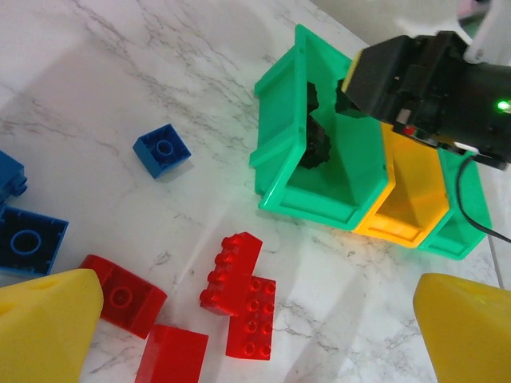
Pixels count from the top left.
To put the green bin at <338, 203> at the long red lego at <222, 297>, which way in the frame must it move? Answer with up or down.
down

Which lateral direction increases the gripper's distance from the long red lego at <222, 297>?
right

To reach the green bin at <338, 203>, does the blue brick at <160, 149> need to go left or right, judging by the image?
right

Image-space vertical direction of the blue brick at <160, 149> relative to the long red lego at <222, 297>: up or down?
up

